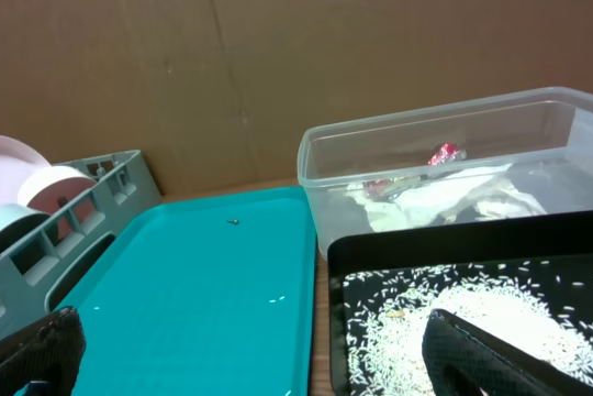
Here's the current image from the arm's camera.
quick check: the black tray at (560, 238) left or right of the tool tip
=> Right
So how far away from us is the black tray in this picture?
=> 321 mm
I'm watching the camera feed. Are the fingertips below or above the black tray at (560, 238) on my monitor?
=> Below
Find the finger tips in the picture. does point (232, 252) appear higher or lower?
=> Higher
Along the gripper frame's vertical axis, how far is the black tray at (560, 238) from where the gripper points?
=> Down: 96 mm
